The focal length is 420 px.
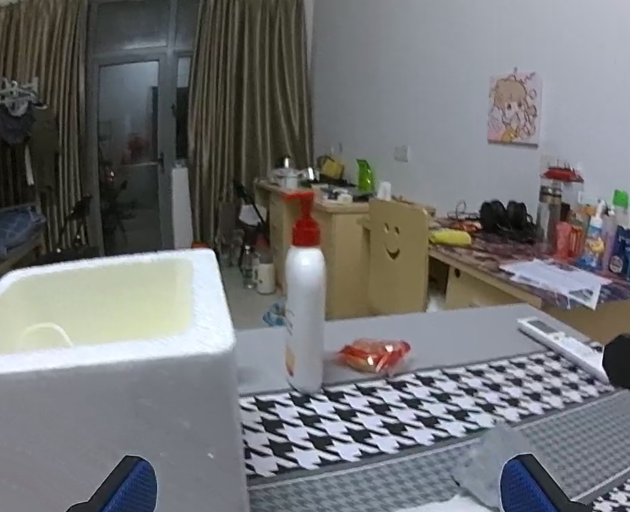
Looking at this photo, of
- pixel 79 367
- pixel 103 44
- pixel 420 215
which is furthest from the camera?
pixel 103 44

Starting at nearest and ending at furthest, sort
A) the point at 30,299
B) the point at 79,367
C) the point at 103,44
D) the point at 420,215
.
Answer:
the point at 79,367 → the point at 30,299 → the point at 420,215 → the point at 103,44

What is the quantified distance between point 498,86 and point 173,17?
10.601 feet

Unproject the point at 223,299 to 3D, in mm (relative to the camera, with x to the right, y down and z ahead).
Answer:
(-48, 22, 215)

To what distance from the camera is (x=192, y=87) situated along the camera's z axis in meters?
3.51

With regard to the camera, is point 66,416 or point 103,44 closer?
point 66,416

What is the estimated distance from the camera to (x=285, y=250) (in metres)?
2.81

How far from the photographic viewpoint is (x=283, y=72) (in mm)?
3717

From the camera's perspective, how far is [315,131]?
3818mm

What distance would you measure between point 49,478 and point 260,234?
3118 mm

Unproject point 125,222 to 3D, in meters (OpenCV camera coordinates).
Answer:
(-1.809, -0.385, 3.725)

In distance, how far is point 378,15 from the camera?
249.5cm

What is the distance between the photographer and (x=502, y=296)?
902 mm

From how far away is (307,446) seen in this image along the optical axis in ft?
1.08

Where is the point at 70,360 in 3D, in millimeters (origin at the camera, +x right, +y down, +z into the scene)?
(-99, 37, 143)

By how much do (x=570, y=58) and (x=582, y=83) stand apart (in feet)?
0.37

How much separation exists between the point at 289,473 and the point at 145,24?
4.24 meters

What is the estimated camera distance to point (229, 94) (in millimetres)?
3607

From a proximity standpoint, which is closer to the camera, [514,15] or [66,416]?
[66,416]

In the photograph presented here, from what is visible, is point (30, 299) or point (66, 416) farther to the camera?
point (30, 299)

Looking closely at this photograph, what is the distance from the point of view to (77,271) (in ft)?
0.92

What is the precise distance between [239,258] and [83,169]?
1.75 m

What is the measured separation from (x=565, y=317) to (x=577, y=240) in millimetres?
496
